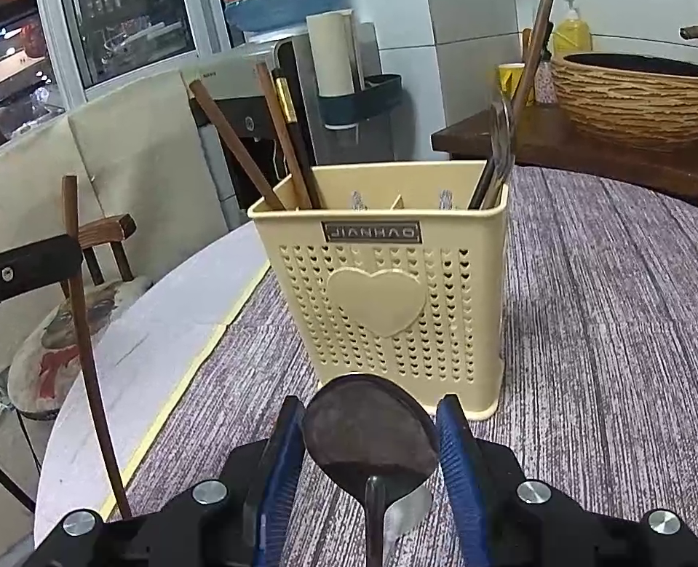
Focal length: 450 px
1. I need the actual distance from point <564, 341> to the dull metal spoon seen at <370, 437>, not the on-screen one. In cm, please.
Approximately 27.2 cm
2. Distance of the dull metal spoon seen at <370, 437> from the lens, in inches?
Approximately 4.2 in
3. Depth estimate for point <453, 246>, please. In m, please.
Approximately 0.214 m
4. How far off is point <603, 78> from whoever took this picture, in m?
Approximately 0.596 m
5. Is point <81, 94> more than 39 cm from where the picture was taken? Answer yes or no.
Yes
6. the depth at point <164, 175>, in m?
Approximately 1.006 m
